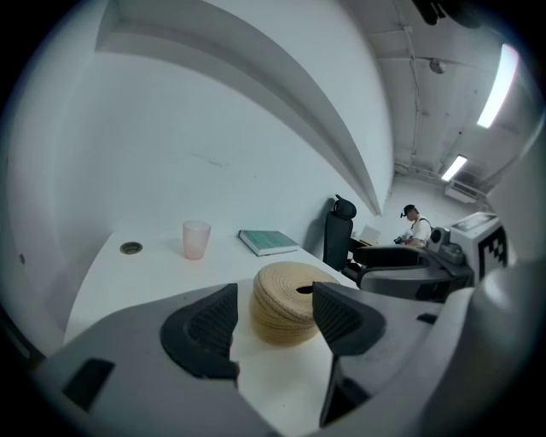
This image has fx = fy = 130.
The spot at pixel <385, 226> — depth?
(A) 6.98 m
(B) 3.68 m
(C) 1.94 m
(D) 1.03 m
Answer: (B)
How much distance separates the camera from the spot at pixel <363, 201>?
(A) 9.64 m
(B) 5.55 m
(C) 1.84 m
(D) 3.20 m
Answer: (C)
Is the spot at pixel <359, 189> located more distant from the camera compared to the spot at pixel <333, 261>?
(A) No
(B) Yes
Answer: (B)
